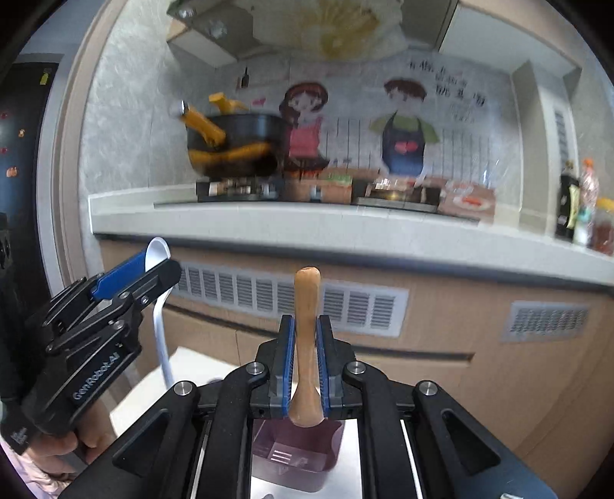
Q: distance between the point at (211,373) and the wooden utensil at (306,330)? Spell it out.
Thirty-eight centimetres.
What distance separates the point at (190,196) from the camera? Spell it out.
Eighty-five centimetres.
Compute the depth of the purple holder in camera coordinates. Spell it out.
Twenty-three centimetres.
